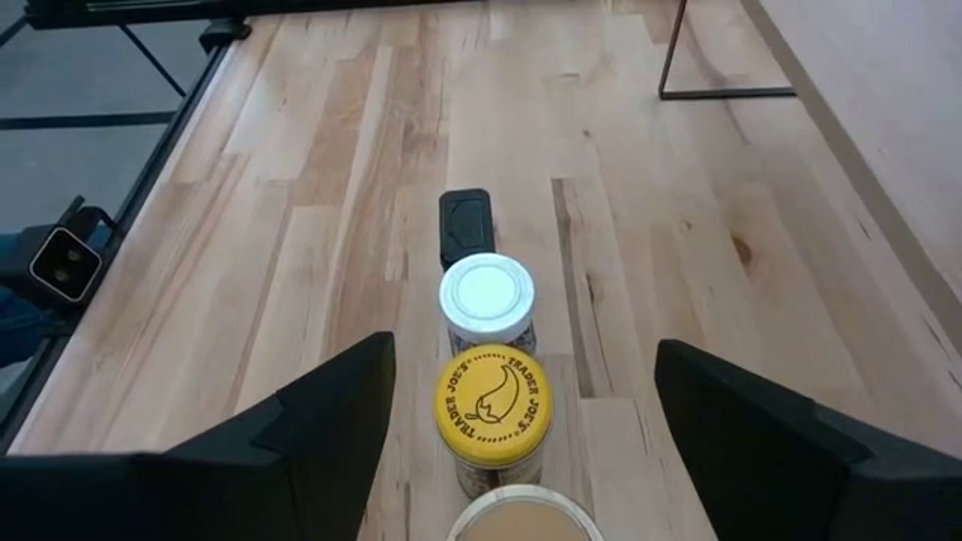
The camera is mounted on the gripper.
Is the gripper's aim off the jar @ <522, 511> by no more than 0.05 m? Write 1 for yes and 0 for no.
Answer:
0
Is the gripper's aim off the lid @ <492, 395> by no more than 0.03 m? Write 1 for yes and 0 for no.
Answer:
0
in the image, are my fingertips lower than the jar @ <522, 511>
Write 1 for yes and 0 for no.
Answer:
0.
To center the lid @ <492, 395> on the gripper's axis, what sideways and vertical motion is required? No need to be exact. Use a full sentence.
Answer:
It's 0.01 m to the left and 0.06 m down in the gripper's frame.
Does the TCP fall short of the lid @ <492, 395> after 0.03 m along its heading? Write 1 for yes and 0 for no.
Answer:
1
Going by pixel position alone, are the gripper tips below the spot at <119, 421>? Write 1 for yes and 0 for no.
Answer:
0.
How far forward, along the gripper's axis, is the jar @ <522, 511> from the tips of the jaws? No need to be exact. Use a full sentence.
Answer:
Counting only the direction the gripper points, the jar @ <522, 511> is ahead of the jaw tips by 0.03 m.
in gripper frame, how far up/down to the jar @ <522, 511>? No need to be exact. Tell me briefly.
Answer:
It's 0.08 m down in the gripper's frame.
